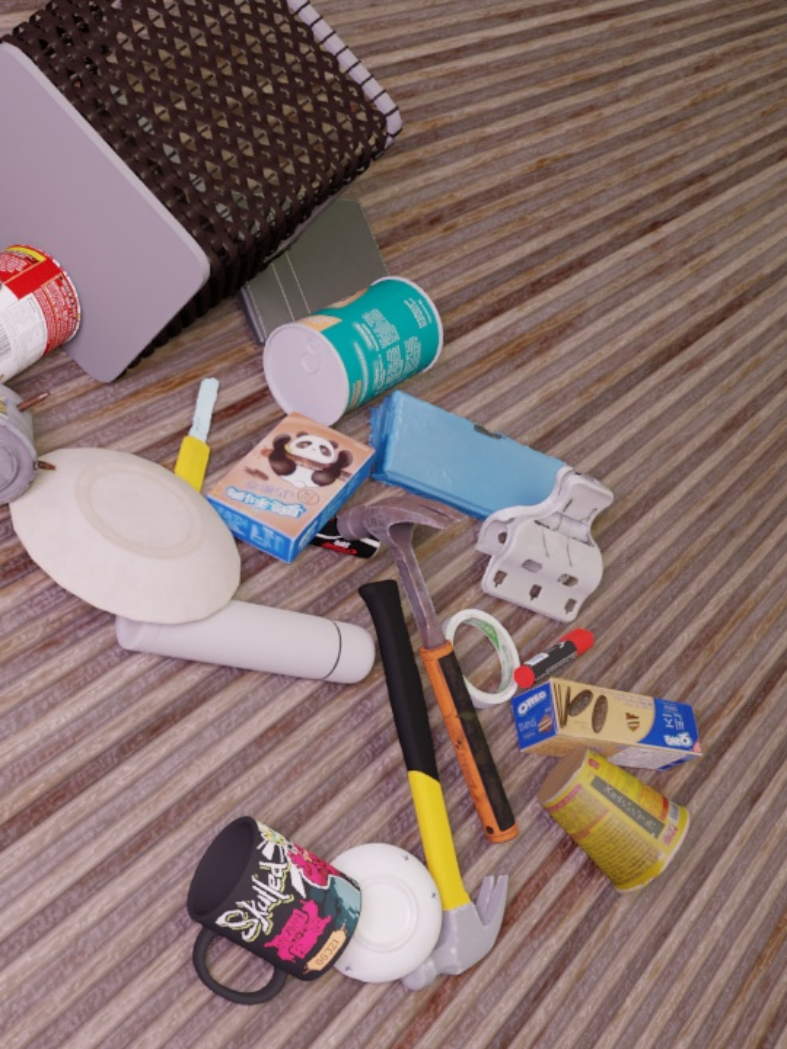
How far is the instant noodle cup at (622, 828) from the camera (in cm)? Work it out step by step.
Opposite edges: (546, 776), (671, 859)
Physical span across the view: about 13.7 cm
Span in the image = sqrt((671 - 546)^2 + (859 - 776)^2) = 150 px
Focal length: about 1340 px
Depth = focal length * physical span / span in the image = 1340 * 13.7 / 150 = 122.4 cm
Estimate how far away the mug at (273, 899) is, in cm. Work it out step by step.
Opposite edges: (304, 848), (217, 995)
Physical span across the view: about 12.3 cm
Span in the image = sqrt((304 - 217)^2 + (995 - 848)^2) = 171 px
Depth = focal length * physical span / span in the image = 1340 * 12.3 / 171 = 96.4 cm
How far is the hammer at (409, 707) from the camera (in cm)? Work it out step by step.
Opposite edges: (383, 580), (427, 986)
Physical span across the view: about 33.8 cm
Span in the image = sqrt((427 - 383)^2 + (986 - 580)^2) = 408 px
Depth = focal length * physical span / span in the image = 1340 * 33.8 / 408 = 111.0 cm
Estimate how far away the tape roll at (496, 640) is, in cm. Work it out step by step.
Opposite edges: (465, 608), (506, 702)
Physical span across the view: about 9.6 cm
Span in the image = sqrt((506 - 465)^2 + (702 - 608)^2) = 103 px
Depth = focal length * physical span / span in the image = 1340 * 9.6 / 103 = 124.9 cm
